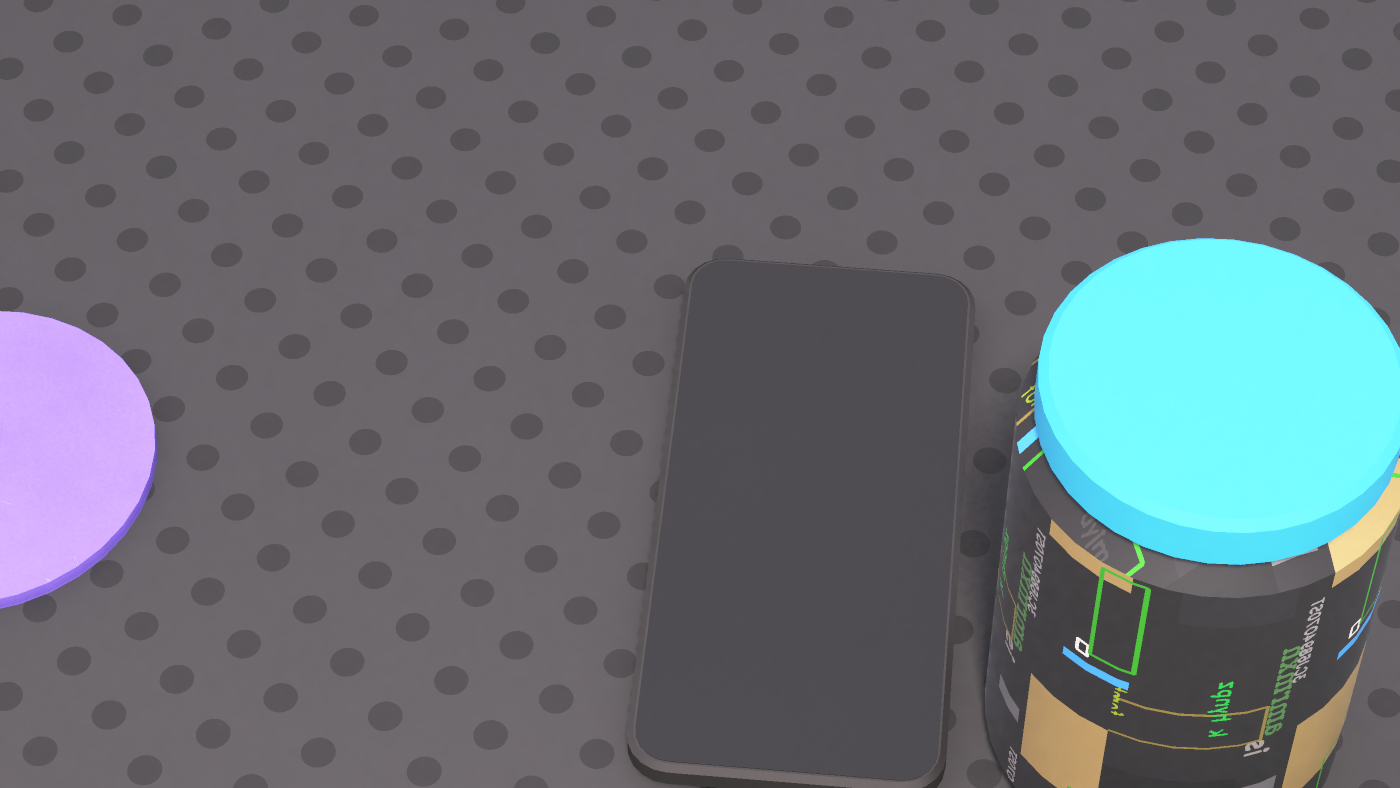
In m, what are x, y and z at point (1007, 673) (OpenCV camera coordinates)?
(0.068, 0.062, 0.770)

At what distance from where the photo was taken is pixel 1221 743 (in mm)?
741

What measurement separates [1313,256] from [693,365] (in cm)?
16.5

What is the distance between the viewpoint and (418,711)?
2.671 ft

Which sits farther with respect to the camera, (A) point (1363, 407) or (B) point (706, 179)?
(B) point (706, 179)

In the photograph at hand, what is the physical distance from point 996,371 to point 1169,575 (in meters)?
0.182

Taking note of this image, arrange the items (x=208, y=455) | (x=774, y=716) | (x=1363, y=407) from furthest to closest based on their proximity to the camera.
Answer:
(x=208, y=455) → (x=774, y=716) → (x=1363, y=407)

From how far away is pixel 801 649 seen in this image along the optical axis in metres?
0.814

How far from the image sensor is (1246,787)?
0.759 meters

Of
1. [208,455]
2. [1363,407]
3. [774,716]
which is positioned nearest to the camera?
[1363,407]

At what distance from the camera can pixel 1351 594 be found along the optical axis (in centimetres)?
71.4

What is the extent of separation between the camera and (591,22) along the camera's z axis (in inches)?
37.28

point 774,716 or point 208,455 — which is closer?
point 774,716

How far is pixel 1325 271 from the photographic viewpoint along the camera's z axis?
2.369 ft

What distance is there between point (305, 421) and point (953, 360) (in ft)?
0.531

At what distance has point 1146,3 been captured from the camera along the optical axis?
3.117 ft

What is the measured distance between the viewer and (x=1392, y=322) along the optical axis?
0.883 m

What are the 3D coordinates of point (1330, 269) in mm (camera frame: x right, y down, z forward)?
(162, -32, 893)

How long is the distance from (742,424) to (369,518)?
0.308 ft

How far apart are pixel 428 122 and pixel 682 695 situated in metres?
0.197

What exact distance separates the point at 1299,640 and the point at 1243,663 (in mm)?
12

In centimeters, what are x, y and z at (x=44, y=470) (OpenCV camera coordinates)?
(-16.0, 1.9, 85.2)

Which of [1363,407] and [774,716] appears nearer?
[1363,407]
